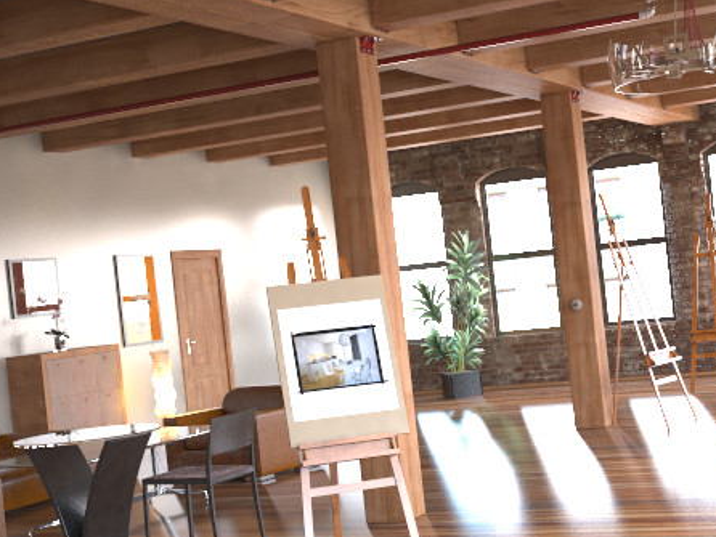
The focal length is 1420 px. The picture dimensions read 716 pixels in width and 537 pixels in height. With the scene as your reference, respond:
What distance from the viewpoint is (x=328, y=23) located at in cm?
844

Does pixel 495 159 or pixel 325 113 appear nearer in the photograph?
pixel 325 113

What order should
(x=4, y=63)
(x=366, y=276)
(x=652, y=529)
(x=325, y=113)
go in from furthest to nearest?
(x=4, y=63) → (x=325, y=113) → (x=366, y=276) → (x=652, y=529)

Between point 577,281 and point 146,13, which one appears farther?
point 577,281

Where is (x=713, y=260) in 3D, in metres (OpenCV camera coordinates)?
(3.87, -0.09, 15.41)

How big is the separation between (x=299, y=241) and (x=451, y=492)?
8.55 metres

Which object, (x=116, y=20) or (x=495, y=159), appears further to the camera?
(x=495, y=159)

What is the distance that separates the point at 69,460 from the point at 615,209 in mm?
11783

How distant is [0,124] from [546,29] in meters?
5.12

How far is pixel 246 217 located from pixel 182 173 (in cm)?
138

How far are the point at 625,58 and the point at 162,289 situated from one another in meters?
9.47

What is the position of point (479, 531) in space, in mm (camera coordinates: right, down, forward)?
(714, 1549, 8344)

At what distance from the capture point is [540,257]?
18333mm

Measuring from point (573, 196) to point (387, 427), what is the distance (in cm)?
536

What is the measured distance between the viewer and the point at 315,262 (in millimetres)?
8363

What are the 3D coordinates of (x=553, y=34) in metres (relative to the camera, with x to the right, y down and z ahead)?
(1.27, -1.53, 9.26)

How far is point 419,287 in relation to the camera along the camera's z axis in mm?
17934

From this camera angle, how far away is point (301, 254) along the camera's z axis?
18.2 metres

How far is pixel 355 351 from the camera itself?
8.22m

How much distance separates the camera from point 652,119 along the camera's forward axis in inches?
645

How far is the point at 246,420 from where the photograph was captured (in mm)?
6714

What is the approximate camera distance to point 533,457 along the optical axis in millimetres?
11352

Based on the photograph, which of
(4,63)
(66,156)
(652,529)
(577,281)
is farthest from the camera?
(66,156)
